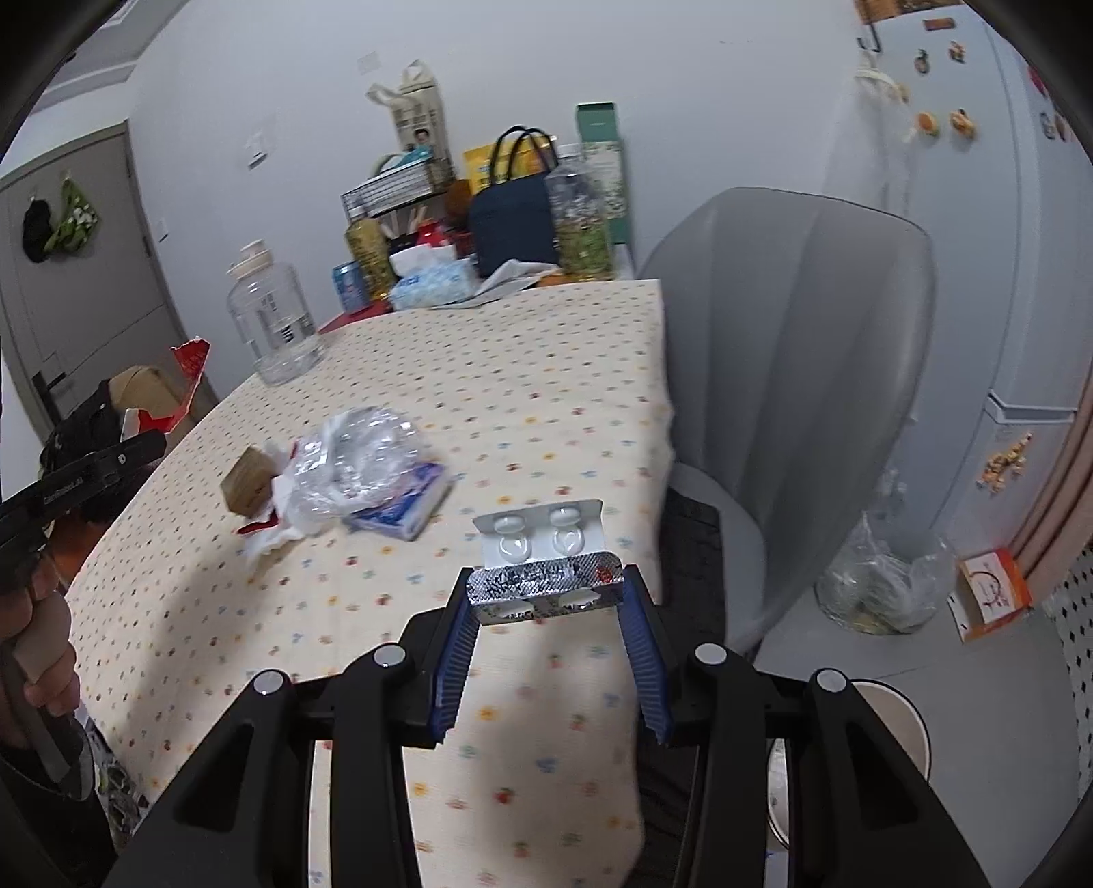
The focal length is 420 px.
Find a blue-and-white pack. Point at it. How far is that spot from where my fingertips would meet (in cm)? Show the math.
Where the fingertips would meet: at (550, 584), depth ~ 12.9 cm
Blue-and-white pack: at (400, 519), depth ~ 24.3 cm
Ahead = object depth - fingertip depth = 24.3 - 12.9 = 11.4 cm
Right of the fingertips ~ -9.0 cm
Down from the fingertips ~ -0.6 cm
Total distance = sqrt(ahead**2 + right**2 + down**2) = sqrt(11.4**2 + (-9.0)**2 + (-0.6)**2) = 14.5 cm
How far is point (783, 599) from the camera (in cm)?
43.2
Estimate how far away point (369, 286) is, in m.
0.834
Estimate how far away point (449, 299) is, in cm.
63.2
